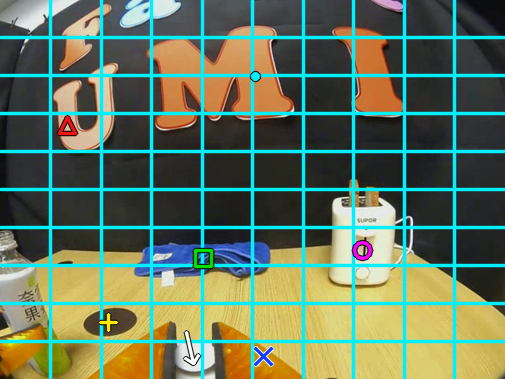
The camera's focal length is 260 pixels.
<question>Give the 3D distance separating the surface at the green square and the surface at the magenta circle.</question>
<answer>About 32.8 centimetres.</answer>
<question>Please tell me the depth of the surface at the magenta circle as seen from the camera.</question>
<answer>About 39.1 centimetres.</answer>
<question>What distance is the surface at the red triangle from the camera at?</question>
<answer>About 65.6 centimetres.</answer>
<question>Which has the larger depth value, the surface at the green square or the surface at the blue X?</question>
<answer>The surface at the green square.</answer>
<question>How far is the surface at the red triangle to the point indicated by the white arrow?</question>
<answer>About 87.9 centimetres.</answer>
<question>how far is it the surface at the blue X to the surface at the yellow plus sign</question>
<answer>About 33.3 centimetres.</answer>
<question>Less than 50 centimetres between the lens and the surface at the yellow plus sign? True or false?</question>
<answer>True.</answer>
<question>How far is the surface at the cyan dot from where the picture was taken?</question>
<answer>About 57.4 centimetres.</answer>
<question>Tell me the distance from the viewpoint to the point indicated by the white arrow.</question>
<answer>About 9.5 centimetres.</answer>
